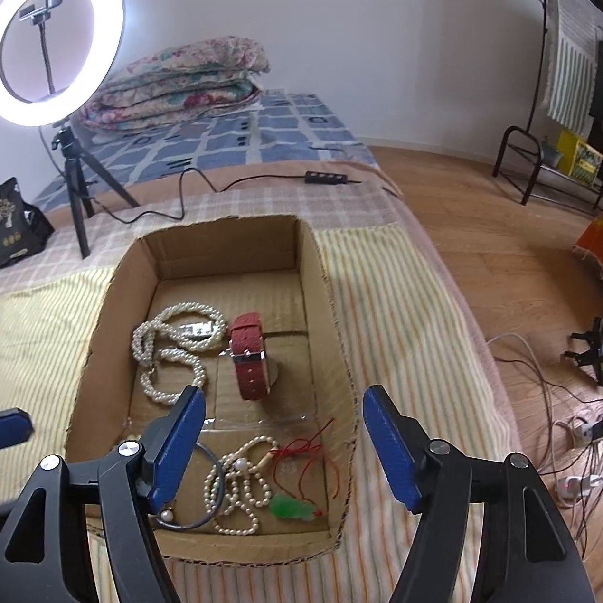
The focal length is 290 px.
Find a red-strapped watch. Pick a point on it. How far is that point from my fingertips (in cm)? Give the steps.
Where the fingertips would meet: pixel (286, 394), depth ≈ 12.9 cm
Red-strapped watch: pixel (246, 335), depth ≈ 18.5 cm
Ahead = object depth - fingertip depth = 18.5 - 12.9 = 5.6 cm
Right of the fingertips ≈ -2.5 cm
Down from the fingertips ≈ -2.3 cm
Straight-line distance = sqrt(ahead^2 + right^2 + down^2) = sqrt(5.6^2 + (-2.5)^2 + (-2.3)^2) = 6.5 cm
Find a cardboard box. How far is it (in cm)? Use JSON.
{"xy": [262, 264], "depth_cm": 29.3}
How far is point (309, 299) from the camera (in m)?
0.251
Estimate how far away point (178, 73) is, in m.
0.714
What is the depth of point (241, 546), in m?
0.128
